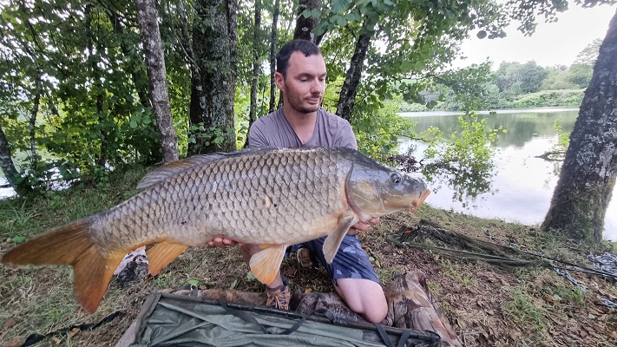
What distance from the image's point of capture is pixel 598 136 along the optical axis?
2.15 meters

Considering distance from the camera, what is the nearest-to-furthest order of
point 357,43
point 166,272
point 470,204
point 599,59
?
1. point 166,272
2. point 599,59
3. point 357,43
4. point 470,204

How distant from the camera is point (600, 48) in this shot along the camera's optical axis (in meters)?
2.23

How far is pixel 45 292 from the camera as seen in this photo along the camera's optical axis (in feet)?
5.45

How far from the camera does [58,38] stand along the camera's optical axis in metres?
2.85

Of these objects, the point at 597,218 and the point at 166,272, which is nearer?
the point at 166,272

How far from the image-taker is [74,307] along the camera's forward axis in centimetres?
154

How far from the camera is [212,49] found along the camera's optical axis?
10.3 feet

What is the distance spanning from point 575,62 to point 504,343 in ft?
178

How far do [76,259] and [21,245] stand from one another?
0.60 ft

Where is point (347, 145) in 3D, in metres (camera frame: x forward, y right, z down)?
(1.63, 0.22, -0.16)

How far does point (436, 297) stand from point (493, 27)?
256cm

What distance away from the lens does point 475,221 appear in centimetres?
298

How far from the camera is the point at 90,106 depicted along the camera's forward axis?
11.2ft

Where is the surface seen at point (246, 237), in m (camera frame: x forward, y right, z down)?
(1.08, -0.23, 0.24)

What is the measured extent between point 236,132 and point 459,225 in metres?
2.73

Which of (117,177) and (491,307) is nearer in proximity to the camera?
(491,307)

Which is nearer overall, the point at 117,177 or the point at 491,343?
the point at 491,343

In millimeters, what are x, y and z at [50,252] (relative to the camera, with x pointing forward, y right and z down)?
(1006, -913, 281)

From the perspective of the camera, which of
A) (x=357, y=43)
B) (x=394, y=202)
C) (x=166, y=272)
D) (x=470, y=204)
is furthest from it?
(x=470, y=204)

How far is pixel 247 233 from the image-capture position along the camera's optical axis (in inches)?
42.1

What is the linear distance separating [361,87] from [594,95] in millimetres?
1993

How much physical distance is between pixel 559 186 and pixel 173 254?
295cm
